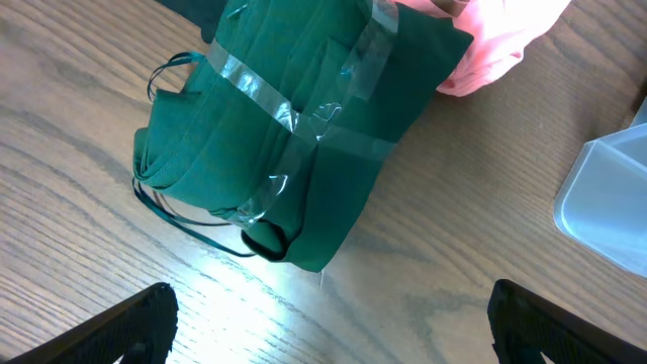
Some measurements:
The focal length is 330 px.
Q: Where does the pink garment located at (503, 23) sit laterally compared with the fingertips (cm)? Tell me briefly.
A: 11.6 cm to the right, more or less.
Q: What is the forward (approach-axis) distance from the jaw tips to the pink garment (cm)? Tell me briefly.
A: 16.6 cm.
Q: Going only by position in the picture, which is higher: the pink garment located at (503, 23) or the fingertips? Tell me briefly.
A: In the picture, the pink garment located at (503, 23) appears higher than the fingertips.
